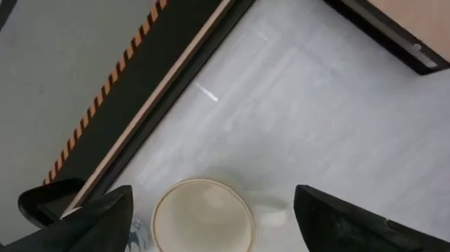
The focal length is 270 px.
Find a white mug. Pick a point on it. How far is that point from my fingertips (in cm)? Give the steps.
Where the fingertips would meet: pixel (217, 201), depth ≈ 11.0 cm
White mug: pixel (211, 211), depth ≈ 35.8 cm
Ahead = object depth - fingertip depth = 35.8 - 11.0 = 24.8 cm
Right of the fingertips ≈ 1.5 cm
Down from the fingertips ≈ 5.7 cm
Distance = sqrt(ahead^2 + right^2 + down^2) = sqrt(24.8^2 + 1.5^2 + 5.7^2) = 25.5 cm
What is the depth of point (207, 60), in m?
0.343
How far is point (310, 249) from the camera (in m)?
0.097
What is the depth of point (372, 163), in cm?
32.2
